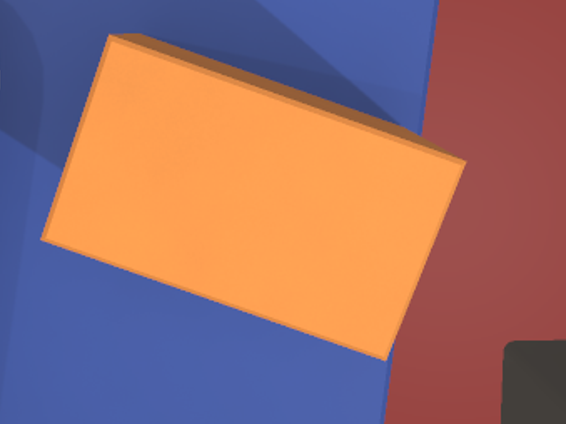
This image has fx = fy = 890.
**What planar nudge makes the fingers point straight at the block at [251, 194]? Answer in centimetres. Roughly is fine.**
right: 2 centimeters; up: 1 centimeter

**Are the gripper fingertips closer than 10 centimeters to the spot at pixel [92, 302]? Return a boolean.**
false

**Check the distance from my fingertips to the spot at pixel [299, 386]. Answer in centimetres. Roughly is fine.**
roughly 19 centimeters

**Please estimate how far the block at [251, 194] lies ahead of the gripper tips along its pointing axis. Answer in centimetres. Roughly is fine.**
roughly 9 centimeters

